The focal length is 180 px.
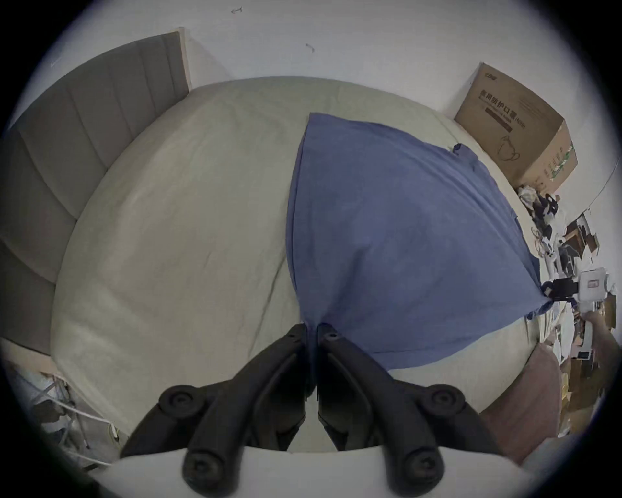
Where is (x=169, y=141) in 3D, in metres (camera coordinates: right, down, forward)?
(-0.329, -0.251, 0.294)

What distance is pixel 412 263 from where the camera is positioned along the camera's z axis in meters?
0.194

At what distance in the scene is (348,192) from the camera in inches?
9.05

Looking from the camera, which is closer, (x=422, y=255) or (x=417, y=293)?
(x=417, y=293)

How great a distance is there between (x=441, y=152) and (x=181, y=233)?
54.2 centimetres

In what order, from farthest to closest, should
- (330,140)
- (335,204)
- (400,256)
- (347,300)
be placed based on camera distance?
1. (330,140)
2. (335,204)
3. (400,256)
4. (347,300)

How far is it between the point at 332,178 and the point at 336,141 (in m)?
0.107

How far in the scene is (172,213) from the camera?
0.208 m

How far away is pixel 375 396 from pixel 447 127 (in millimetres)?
983

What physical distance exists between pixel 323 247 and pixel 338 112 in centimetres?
41.0

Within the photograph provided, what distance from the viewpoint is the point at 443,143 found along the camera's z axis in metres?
0.425

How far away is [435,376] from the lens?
151mm

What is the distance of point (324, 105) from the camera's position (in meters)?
0.411

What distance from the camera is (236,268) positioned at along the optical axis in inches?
7.30

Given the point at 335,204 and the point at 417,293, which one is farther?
the point at 335,204

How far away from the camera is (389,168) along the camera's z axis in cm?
26.4

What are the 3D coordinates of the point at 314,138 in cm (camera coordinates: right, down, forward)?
(0.5, -19.7, 28.9)

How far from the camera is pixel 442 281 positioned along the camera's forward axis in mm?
188

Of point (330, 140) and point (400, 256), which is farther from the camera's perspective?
point (330, 140)

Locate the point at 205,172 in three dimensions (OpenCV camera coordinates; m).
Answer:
(-0.170, -0.124, 0.248)

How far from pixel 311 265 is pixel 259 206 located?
10.5 centimetres

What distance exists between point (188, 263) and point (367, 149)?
1.061ft

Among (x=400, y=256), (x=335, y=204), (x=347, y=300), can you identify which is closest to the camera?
(x=347, y=300)
